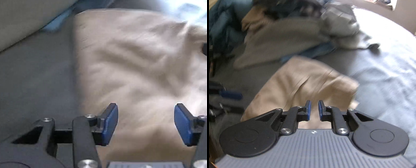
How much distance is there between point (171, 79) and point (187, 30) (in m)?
0.100

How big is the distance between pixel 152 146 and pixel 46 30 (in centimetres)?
22.2

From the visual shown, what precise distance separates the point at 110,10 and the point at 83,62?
0.338ft

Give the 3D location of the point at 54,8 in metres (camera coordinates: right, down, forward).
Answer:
(-0.083, -0.118, 0.299)

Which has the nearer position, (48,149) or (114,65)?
(48,149)

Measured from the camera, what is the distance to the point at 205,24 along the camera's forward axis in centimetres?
39.8

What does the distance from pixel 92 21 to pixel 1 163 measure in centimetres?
24.7

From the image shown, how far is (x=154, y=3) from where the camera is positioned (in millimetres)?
392

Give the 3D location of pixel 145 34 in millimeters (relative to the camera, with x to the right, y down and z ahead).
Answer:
(57, -70, 266)

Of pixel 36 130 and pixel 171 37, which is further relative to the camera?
pixel 171 37

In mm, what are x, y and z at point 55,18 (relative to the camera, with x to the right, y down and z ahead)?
(-80, -102, 301)

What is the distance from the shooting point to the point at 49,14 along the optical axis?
0.291 m

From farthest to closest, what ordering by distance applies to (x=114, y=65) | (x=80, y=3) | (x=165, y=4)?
(x=165, y=4) > (x=80, y=3) > (x=114, y=65)

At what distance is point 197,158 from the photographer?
0.063 metres

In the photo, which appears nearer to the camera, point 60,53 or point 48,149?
point 48,149

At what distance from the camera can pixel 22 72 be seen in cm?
24.4

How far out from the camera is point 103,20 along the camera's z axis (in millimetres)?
278

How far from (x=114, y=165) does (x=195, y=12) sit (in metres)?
0.453

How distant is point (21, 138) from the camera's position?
8.7 centimetres

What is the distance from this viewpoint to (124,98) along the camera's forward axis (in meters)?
0.212

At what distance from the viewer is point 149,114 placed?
0.649 ft

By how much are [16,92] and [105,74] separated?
0.371 ft

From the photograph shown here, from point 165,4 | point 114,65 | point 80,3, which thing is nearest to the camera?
point 114,65
